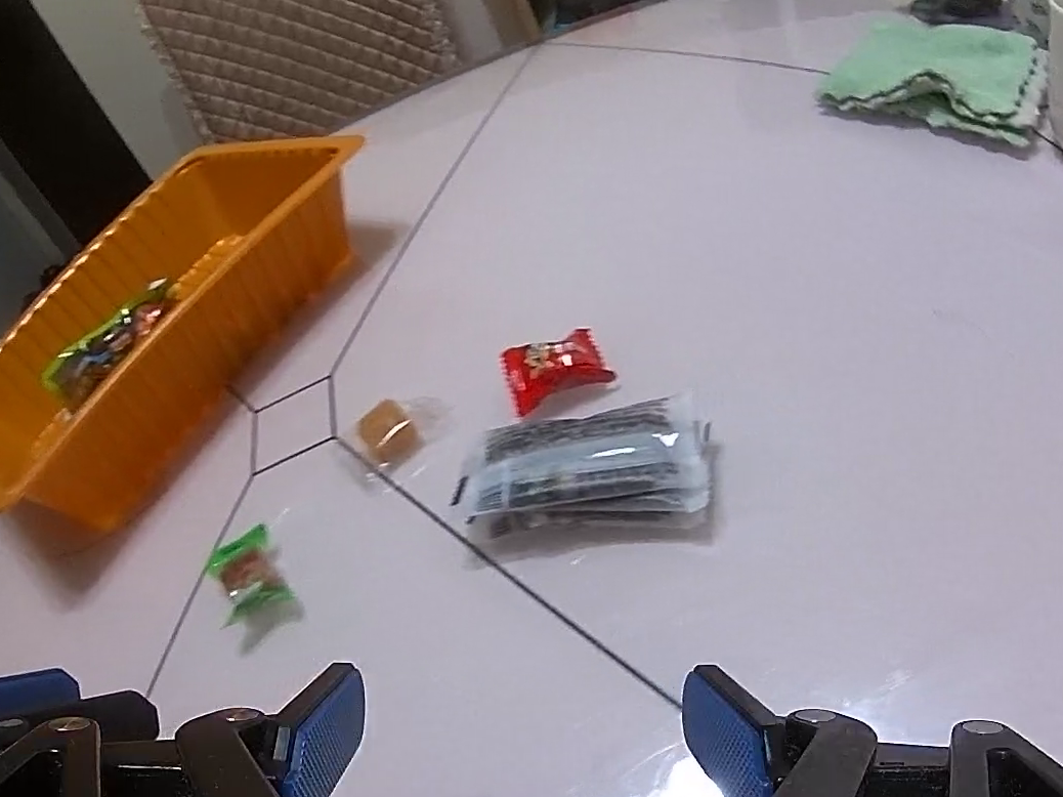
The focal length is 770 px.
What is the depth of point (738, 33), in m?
0.474
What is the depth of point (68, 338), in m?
0.458
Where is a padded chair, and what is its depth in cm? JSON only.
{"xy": [299, 24], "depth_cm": 98.6}
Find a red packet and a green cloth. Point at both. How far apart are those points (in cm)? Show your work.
Red packet: pixel (556, 367), depth ≈ 29.3 cm
Green cloth: pixel (935, 80), depth ≈ 31.3 cm
Difference in the image plane ≈ 26.0 cm
Depth difference = 31.3 - 29.3 = 2.0 cm
Distance = √(difference in the image plane² + depth difference²) = √(26.0² + 2.0²) = 26.1 cm
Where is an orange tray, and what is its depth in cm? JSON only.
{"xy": [279, 269], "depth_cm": 38.8}
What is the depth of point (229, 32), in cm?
96.9
